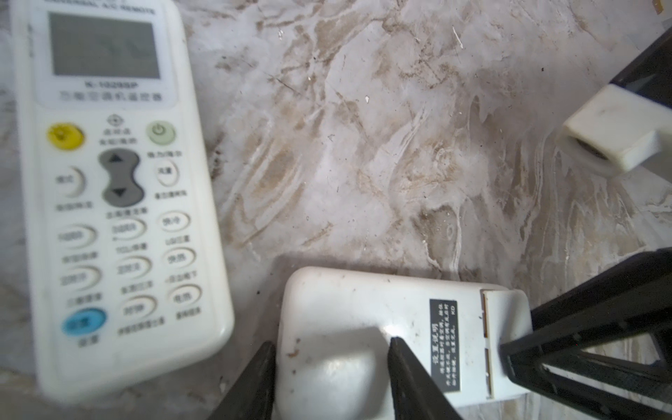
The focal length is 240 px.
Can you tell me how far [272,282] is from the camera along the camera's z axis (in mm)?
107

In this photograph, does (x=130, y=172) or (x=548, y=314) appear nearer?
(x=130, y=172)

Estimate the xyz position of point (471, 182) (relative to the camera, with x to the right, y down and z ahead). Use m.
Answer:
(0.096, -0.024, 0.161)

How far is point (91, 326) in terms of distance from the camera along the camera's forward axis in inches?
2.62

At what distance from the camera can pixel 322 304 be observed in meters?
0.093

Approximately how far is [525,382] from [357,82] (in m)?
0.171

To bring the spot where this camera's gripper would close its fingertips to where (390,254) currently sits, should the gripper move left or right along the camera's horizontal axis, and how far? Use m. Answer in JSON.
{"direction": "right", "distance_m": 0.033}

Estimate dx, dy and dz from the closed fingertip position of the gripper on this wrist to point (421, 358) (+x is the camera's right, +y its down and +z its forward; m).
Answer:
(0.040, 0.005, 0.009)

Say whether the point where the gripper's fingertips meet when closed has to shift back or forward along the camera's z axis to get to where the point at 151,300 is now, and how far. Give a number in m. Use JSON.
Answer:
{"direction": "back", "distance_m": 0.021}

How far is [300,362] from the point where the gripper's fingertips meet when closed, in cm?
1.3

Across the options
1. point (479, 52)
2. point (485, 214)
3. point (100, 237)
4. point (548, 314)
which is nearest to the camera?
point (100, 237)

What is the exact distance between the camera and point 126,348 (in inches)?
2.70

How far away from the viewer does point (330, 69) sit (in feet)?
0.459

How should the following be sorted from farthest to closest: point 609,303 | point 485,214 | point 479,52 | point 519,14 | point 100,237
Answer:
point 519,14 > point 479,52 > point 485,214 > point 609,303 > point 100,237

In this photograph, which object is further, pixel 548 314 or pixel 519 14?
pixel 519 14

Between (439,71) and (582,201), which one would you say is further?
(582,201)

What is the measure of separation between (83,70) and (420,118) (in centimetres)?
16.3

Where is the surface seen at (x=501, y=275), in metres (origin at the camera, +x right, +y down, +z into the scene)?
(0.110, 0.033, 0.154)

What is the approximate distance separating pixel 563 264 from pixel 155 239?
253mm

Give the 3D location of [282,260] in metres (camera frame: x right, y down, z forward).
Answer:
(-0.023, 0.018, 0.110)

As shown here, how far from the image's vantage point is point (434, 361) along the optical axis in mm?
105

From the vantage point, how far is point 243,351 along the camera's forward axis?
3.86 inches

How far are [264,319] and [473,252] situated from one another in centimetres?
12.9

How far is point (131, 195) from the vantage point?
75 millimetres

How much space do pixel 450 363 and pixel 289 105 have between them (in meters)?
0.142

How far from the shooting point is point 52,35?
0.254 feet

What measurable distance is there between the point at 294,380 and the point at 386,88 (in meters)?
0.157
